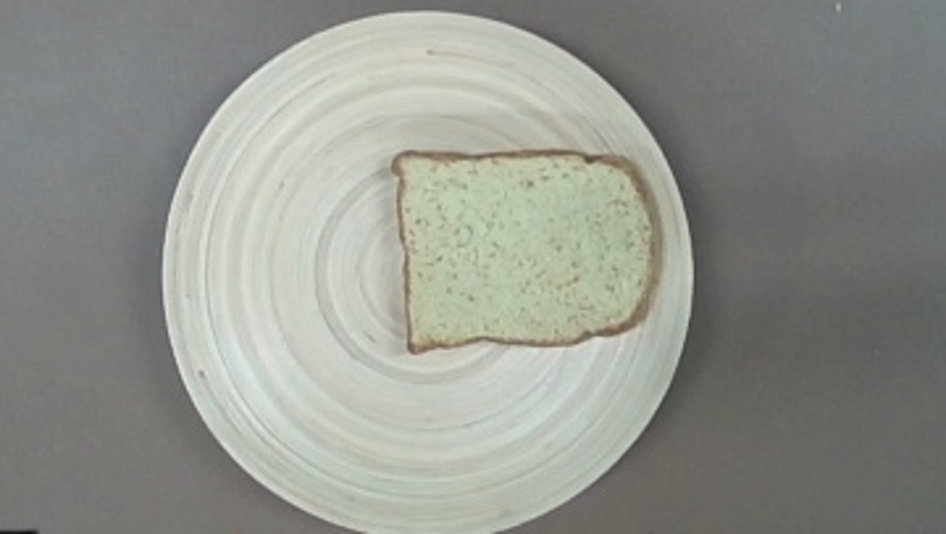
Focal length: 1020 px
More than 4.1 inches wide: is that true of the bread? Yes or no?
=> Yes
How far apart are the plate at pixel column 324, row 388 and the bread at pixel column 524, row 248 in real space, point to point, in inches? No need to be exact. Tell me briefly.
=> Roughly 6 inches.
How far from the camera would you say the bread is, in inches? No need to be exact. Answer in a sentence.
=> I'd say 23 inches.
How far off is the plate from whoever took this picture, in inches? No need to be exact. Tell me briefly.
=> Approximately 24 inches.
